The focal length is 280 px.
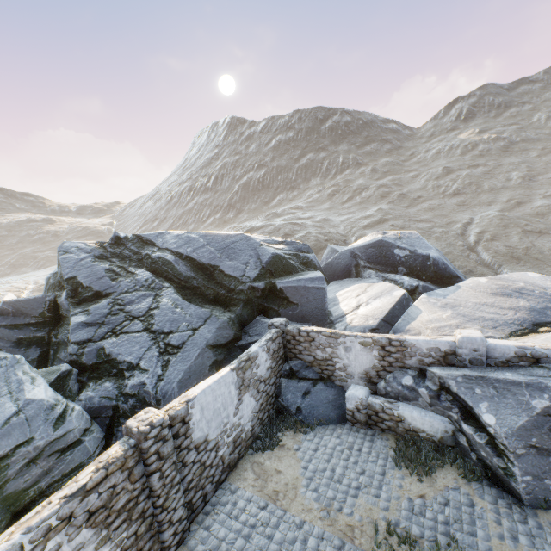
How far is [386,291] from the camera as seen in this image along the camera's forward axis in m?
13.9

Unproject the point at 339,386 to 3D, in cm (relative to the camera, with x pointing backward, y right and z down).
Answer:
(-1030, 240, 417)

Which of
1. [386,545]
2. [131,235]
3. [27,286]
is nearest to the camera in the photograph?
[386,545]

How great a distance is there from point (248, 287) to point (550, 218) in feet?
134

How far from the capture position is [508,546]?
5766 mm

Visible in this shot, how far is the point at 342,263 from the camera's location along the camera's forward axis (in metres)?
19.0

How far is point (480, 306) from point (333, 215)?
4053cm

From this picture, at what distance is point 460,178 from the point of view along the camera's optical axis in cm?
5112

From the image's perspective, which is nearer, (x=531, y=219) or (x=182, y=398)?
(x=182, y=398)

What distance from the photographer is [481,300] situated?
40.8ft

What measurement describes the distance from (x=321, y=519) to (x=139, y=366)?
7166 millimetres

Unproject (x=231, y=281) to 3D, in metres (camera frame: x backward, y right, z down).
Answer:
(-13.39, -2.16, 0.31)

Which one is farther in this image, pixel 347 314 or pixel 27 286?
pixel 27 286

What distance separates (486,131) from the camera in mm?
67750

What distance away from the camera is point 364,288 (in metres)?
15.2

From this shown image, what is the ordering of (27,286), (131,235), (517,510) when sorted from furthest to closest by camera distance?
(27,286) → (131,235) → (517,510)

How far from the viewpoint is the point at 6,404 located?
768cm

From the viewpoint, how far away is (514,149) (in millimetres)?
56938

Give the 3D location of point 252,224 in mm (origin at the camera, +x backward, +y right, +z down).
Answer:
(-50094, -4148, -9314)

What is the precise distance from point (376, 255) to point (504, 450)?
41.0ft

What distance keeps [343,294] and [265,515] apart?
10735 millimetres

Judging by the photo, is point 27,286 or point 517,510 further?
point 27,286

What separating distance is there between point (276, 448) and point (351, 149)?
277ft
